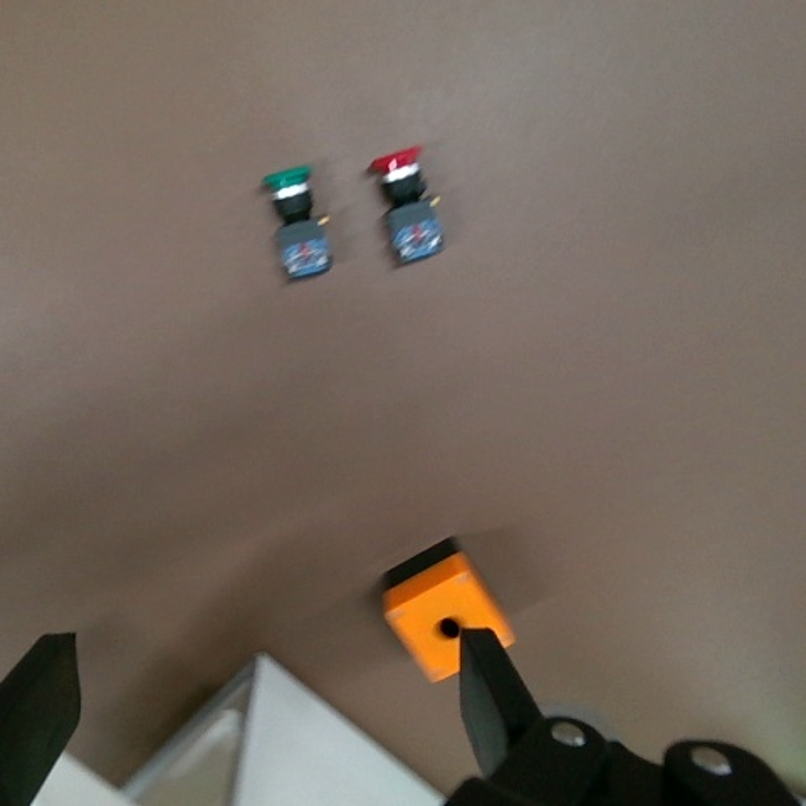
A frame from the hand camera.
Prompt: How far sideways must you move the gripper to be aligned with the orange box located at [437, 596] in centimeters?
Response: 11.4 centimeters to the right.

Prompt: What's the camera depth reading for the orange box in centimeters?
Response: ~51.9 centimeters.

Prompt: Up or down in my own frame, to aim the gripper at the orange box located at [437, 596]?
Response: Down.

